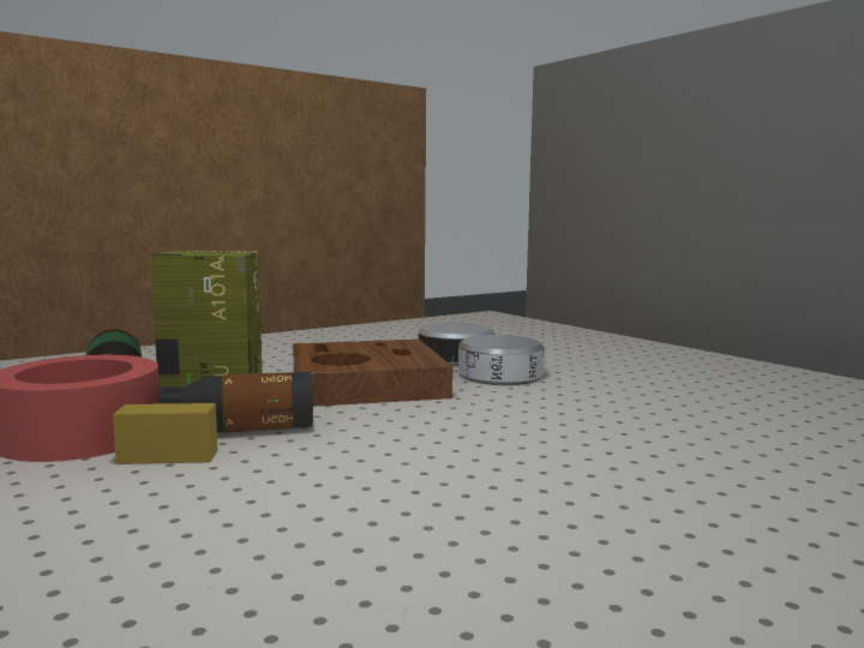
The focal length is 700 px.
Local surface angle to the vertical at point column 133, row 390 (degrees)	0
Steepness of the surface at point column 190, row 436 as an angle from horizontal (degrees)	90
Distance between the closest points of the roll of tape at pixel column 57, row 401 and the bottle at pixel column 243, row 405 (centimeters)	0.3
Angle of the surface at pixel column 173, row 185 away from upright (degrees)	0
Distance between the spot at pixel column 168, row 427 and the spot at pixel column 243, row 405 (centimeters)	6.1
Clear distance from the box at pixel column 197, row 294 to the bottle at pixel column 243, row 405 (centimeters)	9.8
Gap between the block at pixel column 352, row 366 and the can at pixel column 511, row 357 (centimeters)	2.8
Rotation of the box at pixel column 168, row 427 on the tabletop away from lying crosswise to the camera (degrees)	5
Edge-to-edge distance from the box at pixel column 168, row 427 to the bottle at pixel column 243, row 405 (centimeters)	2.2
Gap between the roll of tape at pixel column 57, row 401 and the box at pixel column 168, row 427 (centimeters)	0.8
